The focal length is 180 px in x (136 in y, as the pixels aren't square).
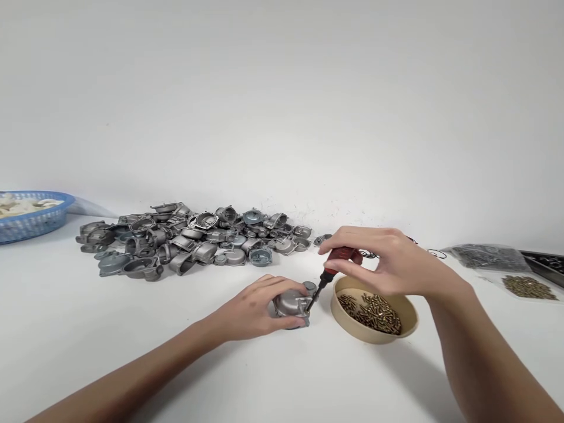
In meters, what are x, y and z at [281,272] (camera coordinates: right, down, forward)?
(0.000, 0.200, 0.451)

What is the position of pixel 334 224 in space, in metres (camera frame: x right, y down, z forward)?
(0.174, 0.056, 0.601)

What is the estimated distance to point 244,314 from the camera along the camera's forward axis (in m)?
0.247

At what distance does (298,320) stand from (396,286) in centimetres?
18.1

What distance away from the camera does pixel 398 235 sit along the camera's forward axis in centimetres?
18.3

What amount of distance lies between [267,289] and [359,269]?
14.8 cm

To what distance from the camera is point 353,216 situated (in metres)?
0.586

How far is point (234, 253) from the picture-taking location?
0.446 metres

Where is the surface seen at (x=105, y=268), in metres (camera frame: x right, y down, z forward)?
(-0.365, 0.158, 0.383)

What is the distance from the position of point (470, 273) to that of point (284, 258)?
1.861 feet

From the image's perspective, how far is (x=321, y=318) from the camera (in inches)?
13.38

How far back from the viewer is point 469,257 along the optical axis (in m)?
0.585

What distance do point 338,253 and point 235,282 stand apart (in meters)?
0.273

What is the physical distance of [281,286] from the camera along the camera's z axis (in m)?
0.275

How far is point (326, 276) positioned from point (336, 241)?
0.264 feet

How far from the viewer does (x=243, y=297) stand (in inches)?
10.62

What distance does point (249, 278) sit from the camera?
0.402 meters
